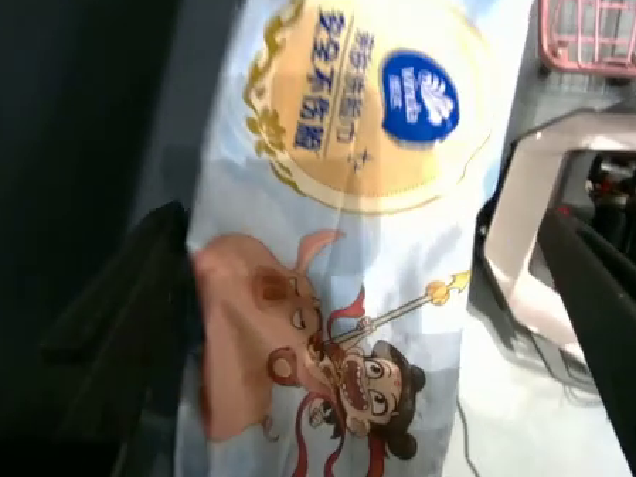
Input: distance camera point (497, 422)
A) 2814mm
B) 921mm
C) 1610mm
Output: B
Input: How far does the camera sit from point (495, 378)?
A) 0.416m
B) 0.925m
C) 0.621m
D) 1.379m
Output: B
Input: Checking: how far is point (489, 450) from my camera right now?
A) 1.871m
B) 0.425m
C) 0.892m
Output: C
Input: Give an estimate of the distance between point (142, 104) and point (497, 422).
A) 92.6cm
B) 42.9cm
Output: A
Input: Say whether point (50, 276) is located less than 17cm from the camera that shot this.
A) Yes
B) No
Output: B
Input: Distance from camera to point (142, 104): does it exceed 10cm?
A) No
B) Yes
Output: B
